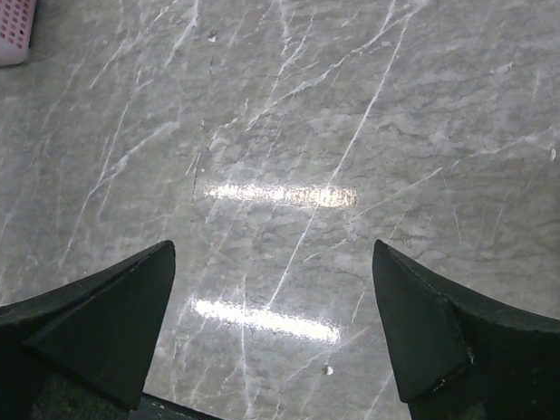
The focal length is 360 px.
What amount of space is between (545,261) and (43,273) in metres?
0.57

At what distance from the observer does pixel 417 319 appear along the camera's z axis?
0.322 feet

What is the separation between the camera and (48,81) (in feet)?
1.72

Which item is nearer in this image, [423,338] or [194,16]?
[423,338]

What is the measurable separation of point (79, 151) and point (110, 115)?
68 millimetres

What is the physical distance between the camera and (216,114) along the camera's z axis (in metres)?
0.41

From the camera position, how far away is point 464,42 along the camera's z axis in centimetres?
31.4

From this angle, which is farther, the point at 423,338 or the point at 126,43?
the point at 126,43

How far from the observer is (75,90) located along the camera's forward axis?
498 mm

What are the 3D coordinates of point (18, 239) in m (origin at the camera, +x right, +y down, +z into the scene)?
(-0.372, 0.042, 0.508)

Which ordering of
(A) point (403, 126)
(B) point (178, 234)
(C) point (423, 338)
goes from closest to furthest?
(C) point (423, 338) → (A) point (403, 126) → (B) point (178, 234)

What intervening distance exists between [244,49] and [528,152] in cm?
30.2

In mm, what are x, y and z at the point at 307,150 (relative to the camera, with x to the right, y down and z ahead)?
(28, -60, 359)

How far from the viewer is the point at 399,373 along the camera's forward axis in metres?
0.12

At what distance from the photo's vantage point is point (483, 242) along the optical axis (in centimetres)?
29.2

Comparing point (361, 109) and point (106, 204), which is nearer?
point (361, 109)

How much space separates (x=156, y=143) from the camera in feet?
1.42

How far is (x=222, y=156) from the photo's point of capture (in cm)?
39.5

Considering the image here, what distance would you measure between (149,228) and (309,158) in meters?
0.21

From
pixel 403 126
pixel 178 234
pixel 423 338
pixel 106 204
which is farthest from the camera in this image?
pixel 106 204

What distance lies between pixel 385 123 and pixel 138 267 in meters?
0.28

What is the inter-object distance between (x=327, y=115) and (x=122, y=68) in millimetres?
295

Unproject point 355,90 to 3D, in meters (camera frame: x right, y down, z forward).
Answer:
(0.074, -0.117, 0.347)
